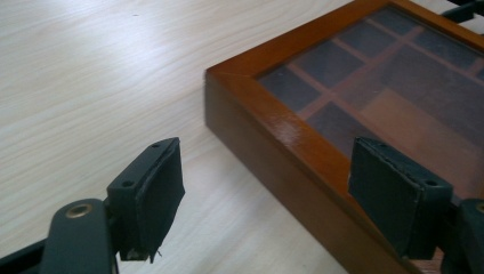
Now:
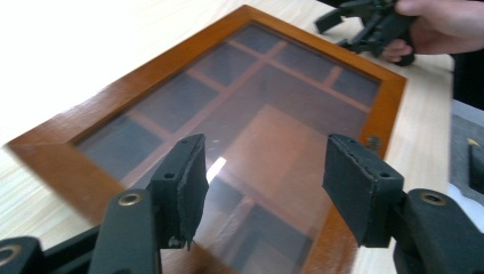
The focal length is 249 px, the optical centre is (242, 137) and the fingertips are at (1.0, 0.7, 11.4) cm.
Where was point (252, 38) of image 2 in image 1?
[389, 19]
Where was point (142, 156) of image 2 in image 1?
[305, 102]
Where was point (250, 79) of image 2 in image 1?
[391, 56]
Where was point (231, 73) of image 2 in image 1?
[372, 48]
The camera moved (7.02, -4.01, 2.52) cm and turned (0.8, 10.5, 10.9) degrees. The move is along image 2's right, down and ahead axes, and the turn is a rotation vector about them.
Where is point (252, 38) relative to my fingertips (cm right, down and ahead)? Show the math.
Match in image 1: (389, 19)
Lens distortion: small
Corrected for the turn = (389, 19) rotated by (-0.8, -10.5, -10.9) degrees = (311, 13)
Shift in x = 311 - 252 = 59 px
Pixels from centre = 311 - 242 = 69 px
Depth = (focal length × move right - pixels from centre × move ahead) / shift = (249 × 7.02 - 69 × 2.52) / 59 = (1747.98 - 173.88) / 59 = 1574.1 / 59 = 26.7 cm
Right of the camera = (x - centre x) × depth / focal length = (252 - 242) × 26.7 / 249 = 1.1 cm
Down from the camera = (y - centre y) × depth / focal length = (38 - 137) × 26.7 / 249 = -10.6 cm
From the fingertips = (right, down, depth) - fingertips = (1.1, -10.6, 26.7) - (1.0, 0.7, 11.4) = (0.1, -11.3, 15.3) cm
Between the fingers? no
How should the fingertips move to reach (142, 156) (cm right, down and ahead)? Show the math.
Match in image 1: (305, 102)
Lens distortion: small
Corrected for the turn = (305, 102) rotated by (-0.8, -10.5, -10.9) degrees = (251, 100)
Shift in x = 251 - 142 = 109 px
Pixels from centre = 251 - 242 = 9 px
Depth = (focal length × move right - pixels from centre × move ahead) / shift = (249 × 7.02 - 9 × 2.52) / 109 = (1747.98 - 22.68) / 109 = 1725.3 / 109 = 15.8 cm
Right of the camera = (x - centre x) × depth / focal length = (142 - 242) × 15.8 / 249 = -6.3 cm
Down from the camera = (y - centre y) × depth / focal length = (156 - 137) × 15.8 / 249 = 1.2 cm
From the fingertips = (right, down, depth) - fingertips = (-6.3, 1.2, 15.8) - (1.0, 0.7, 11.4) = (-7.3, 0.5, 4.4) cm
Between the fingers? no
